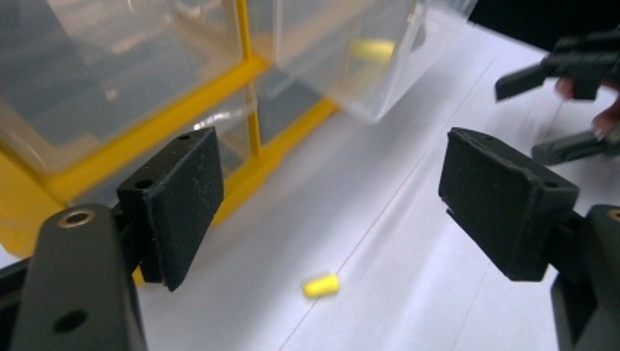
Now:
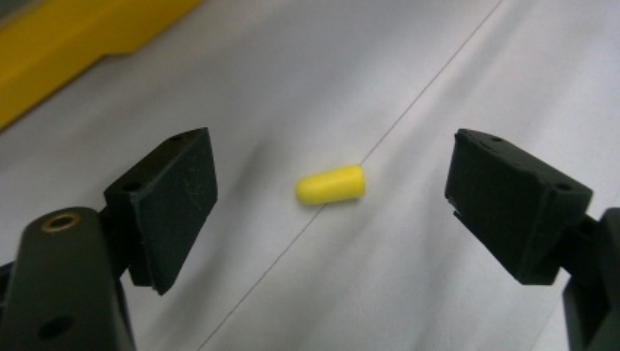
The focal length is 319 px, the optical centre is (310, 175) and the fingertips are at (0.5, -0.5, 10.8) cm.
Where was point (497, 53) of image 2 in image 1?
[408, 206]
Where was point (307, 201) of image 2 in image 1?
[309, 294]
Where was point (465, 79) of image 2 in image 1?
[391, 223]
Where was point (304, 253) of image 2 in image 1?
[311, 325]
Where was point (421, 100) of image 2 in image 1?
[367, 236]
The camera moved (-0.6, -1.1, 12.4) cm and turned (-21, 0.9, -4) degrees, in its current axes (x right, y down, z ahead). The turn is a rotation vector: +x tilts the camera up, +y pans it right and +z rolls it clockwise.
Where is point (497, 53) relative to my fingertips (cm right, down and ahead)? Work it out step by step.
Same point in image 1: (408, 206)
Lens distortion: small
With the camera's turn undone = (408, 206) rotated by (21, -0.9, 4) degrees = (407, 94)
Shift in x = 407 − 497 = -90 px
Pixels from centre = 407 − 310 = 97 px
Depth = (focal length × move right − pixels from centre × move ahead) ÷ shift = (319 × (-0.6) − 97 × 12.4) ÷ (-90) = (-191.4 − 1202.8) ÷ (-90) = -1394.2 ÷ (-90) = 15.5 cm
Right of the camera ≈ 9.3 cm
Down from the camera ≈ -6.0 cm
Offset = (right, down, depth) − fingertips = (9.3, -6.0, 15.5) − (0.5, -0.5, 10.8) = (8.8, -5.5, 4.7) cm
Between the fingers? no
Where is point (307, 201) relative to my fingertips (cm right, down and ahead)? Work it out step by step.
Same point in image 1: (309, 294)
Lens distortion: small
With the camera's turn undone = (309, 294) rotated by (21, -0.9, 4) degrees = (300, 172)
Shift in y = 172 − 201 = -29 px
Pixels from centre = 172 − 175 = -3 px
Depth = (focal length × move down − pixels from centre × move ahead) ÷ shift = (319 × (-1.1) − (-3) × 12.4) ÷ (-29) = (-350.9 − (-37.2)) ÷ (-29) = -313.7 ÷ (-29) = 10.8 cm
Right of the camera = (x − centre x) × depth ÷ focal length = (307 − 310) × 10.8 ÷ 319 = -0.1 cm
Down from the camera = (y − centre y) × depth ÷ focal length = (201 − 175) × 10.8 ÷ 319 = 0.9 cm
Offset = (right, down, depth) − fingertips = (-0.1, 0.9, 10.8) − (0.5, -0.5, 10.8) = (-0.6, 1.4, 0.0) cm
Between the fingers? maybe
